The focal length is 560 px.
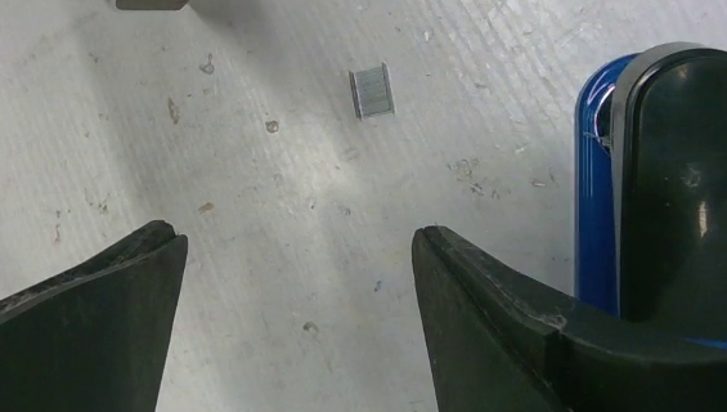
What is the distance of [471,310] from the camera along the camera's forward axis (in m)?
0.105

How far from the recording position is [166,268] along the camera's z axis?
0.436 feet

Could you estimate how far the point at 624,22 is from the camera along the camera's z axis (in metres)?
0.180

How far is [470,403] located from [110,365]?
0.212ft

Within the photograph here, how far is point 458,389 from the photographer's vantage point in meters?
0.114

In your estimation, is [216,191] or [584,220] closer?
[584,220]

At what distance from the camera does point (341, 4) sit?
20.1 centimetres

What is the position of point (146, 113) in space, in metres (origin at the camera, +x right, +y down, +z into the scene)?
(-0.092, -0.039, 0.225)

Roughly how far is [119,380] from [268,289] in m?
0.117

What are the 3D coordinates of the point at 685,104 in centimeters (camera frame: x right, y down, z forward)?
(6.7, -2.1, 12.2)

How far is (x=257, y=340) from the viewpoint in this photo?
0.219 m

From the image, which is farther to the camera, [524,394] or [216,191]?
[216,191]

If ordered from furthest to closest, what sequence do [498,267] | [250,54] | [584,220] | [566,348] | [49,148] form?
[49,148]
[250,54]
[584,220]
[498,267]
[566,348]

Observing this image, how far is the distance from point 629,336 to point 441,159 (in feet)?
0.402

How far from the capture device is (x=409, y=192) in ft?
0.656

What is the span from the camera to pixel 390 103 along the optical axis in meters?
0.200

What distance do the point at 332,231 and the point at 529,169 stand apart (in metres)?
0.072

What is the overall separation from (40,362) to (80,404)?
0.055 ft

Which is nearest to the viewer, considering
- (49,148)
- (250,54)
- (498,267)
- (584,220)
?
(498,267)

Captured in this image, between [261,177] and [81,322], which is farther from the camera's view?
[261,177]

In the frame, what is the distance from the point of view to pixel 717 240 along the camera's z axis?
0.414 ft

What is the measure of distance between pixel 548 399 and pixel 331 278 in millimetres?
140

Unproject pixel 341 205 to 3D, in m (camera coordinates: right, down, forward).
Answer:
(-0.009, 0.000, 0.207)
